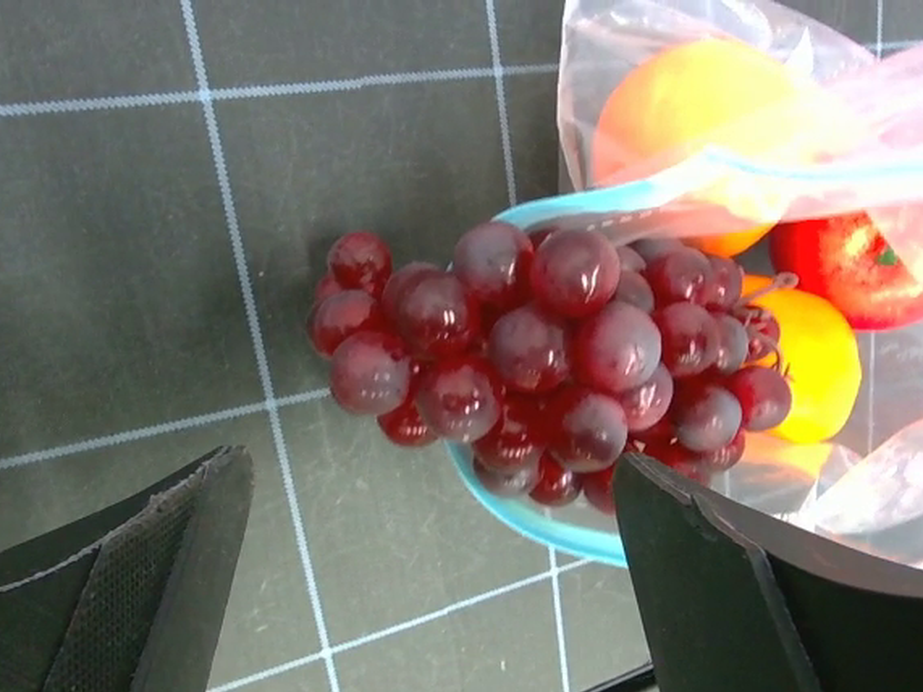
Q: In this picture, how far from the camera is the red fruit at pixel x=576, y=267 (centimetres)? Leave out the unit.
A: 14.3
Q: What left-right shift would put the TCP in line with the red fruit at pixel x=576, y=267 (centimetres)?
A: 3.3 right
